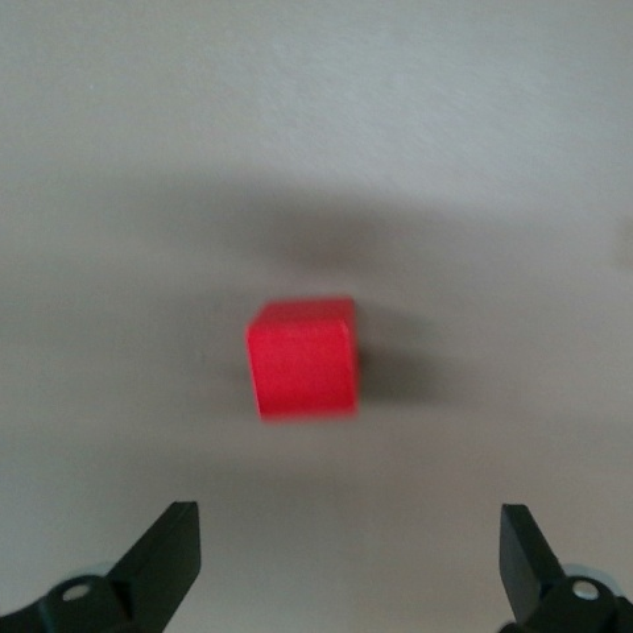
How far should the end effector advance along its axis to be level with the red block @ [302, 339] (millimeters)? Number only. 78
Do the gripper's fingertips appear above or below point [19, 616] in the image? above
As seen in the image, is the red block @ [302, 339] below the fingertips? no
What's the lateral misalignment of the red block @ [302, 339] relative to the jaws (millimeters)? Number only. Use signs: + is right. -28
